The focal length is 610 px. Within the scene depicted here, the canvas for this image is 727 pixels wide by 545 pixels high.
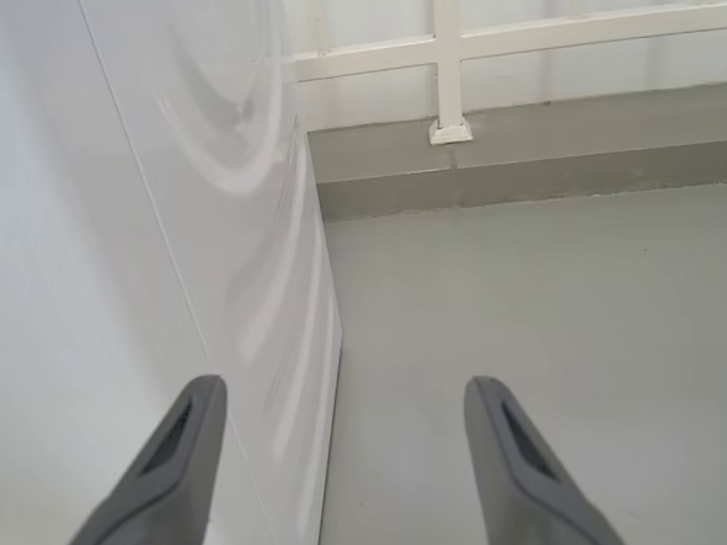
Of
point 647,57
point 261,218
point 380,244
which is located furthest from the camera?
point 647,57

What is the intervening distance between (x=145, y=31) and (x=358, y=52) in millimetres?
787

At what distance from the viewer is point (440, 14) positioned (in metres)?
0.966

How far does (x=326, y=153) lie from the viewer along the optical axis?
3.608 feet

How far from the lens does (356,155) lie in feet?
3.526

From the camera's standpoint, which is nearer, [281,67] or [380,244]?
[281,67]

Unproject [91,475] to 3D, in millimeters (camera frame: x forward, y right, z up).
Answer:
(280, -132, -98)

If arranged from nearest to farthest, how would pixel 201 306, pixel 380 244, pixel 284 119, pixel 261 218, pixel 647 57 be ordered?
1. pixel 201 306
2. pixel 261 218
3. pixel 284 119
4. pixel 380 244
5. pixel 647 57

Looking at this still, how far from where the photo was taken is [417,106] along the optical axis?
111.5cm

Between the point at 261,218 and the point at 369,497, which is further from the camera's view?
the point at 369,497

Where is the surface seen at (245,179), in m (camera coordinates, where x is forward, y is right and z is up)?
(0.396, -0.079, 0.062)

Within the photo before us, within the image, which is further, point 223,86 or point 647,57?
point 647,57

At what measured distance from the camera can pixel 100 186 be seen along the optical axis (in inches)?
8.45

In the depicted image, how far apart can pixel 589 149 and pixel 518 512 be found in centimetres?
100.0

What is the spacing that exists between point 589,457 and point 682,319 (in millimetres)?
245

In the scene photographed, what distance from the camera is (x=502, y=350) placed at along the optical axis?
28.73 inches

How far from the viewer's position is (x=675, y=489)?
55.0cm

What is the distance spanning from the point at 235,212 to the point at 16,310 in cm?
16.3

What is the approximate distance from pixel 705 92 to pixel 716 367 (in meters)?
0.648

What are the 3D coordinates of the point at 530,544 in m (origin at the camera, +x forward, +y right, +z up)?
(0.075, 0.021, -0.034)

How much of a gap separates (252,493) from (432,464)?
286mm

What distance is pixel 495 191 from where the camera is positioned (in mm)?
1004

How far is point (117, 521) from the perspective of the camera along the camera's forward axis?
7.0 centimetres
